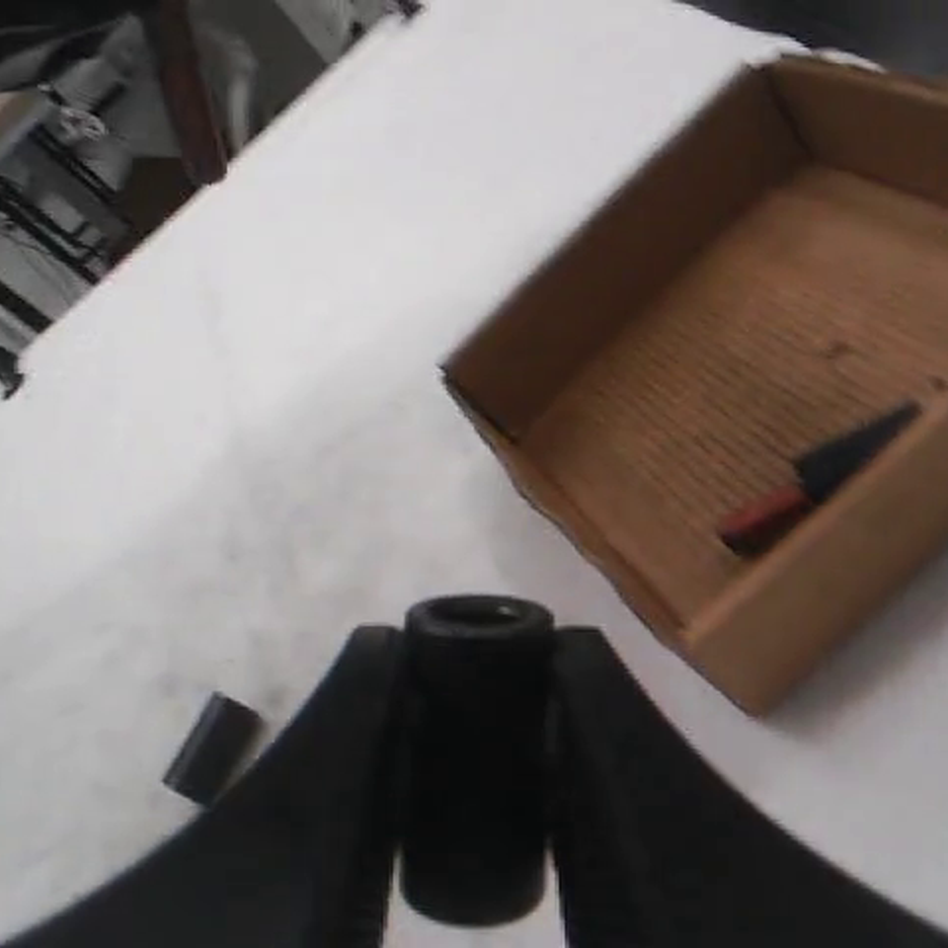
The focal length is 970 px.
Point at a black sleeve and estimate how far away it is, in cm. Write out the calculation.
Location: (476, 759)
Edges: (408, 759), (545, 762)
Size in pixels = √((545 - 408)² + (762 - 759)²) = 137 px
Physical size ≈ 1.5 cm
Distance = focal length × physical size / size in pixels = 970 × 1.5 / 137 = 10.6 cm
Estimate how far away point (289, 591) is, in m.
0.387
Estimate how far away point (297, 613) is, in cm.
37.7
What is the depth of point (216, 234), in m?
0.678
